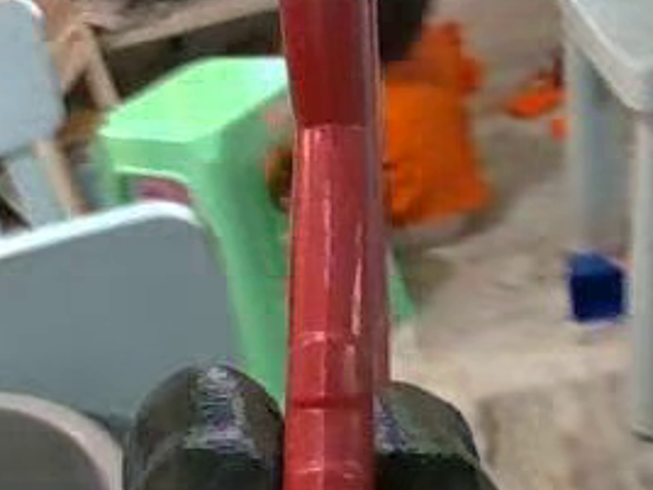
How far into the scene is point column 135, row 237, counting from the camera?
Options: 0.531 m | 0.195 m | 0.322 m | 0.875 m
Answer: 0.531 m
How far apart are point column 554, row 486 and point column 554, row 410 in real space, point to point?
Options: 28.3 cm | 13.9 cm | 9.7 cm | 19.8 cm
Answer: 13.9 cm
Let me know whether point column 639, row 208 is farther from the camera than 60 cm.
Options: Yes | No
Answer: Yes
